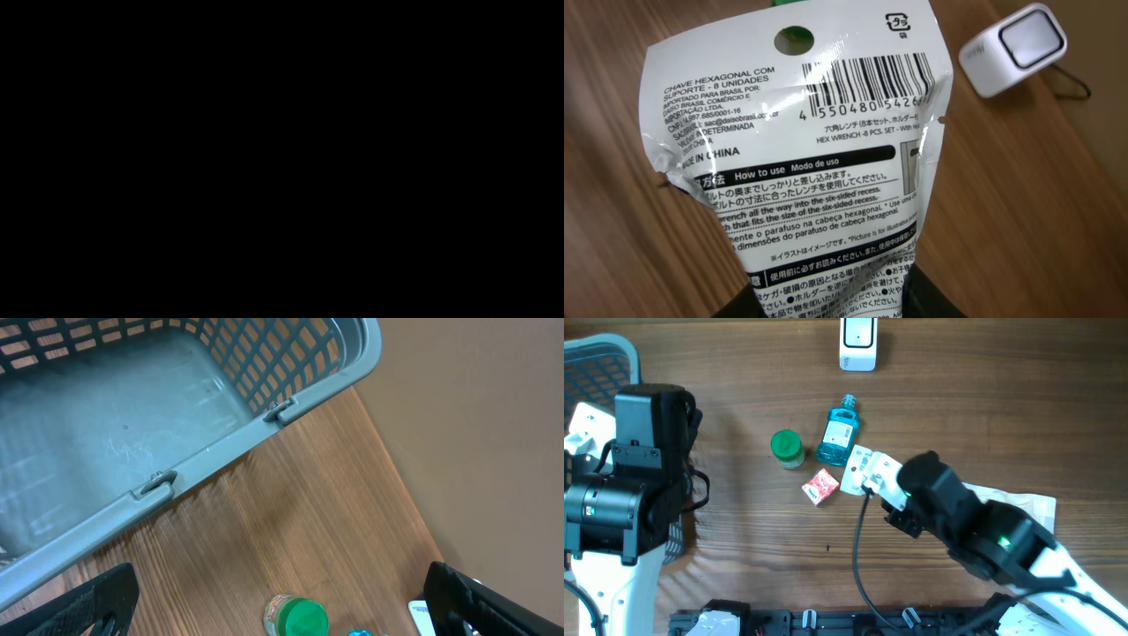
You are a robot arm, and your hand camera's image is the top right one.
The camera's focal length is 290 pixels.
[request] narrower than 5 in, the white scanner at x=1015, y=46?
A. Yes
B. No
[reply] A
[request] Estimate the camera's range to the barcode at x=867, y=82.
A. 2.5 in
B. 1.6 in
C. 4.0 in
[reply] A
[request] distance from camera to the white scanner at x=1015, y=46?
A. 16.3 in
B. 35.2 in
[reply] A
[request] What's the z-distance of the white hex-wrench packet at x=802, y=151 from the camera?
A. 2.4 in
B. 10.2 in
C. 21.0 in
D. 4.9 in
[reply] A
